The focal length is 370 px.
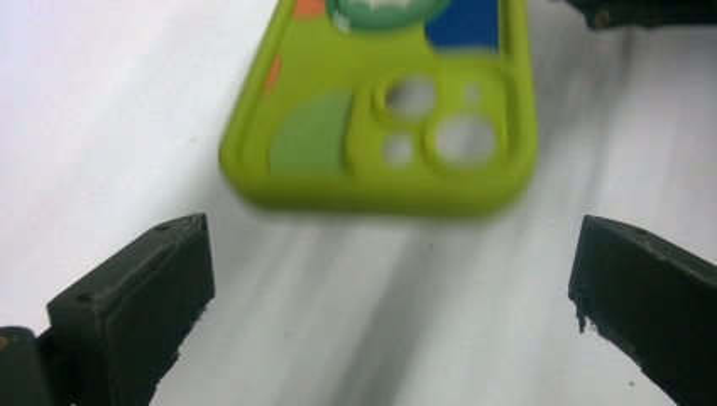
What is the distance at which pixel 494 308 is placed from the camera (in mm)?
160

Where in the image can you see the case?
[381,127]

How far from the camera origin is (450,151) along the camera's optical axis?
186 millimetres

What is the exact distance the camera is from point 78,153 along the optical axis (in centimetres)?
17.5

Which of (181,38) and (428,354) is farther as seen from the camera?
(181,38)

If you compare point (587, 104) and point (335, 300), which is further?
point (587, 104)

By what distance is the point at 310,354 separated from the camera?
14.9 centimetres

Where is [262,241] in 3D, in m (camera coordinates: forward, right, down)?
(0.165, -0.043, 0.017)

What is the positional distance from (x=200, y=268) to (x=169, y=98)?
141 mm

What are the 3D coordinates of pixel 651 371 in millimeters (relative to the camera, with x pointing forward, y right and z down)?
(70, 56, 32)

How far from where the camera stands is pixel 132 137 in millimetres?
180

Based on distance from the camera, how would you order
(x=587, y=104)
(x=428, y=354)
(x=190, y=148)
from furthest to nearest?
(x=587, y=104) → (x=190, y=148) → (x=428, y=354)

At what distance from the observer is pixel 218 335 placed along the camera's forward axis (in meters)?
0.150

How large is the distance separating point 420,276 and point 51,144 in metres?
0.187

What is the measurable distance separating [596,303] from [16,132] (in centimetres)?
24.6

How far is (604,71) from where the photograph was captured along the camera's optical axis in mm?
210

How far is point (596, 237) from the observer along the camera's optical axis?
0.262 feet
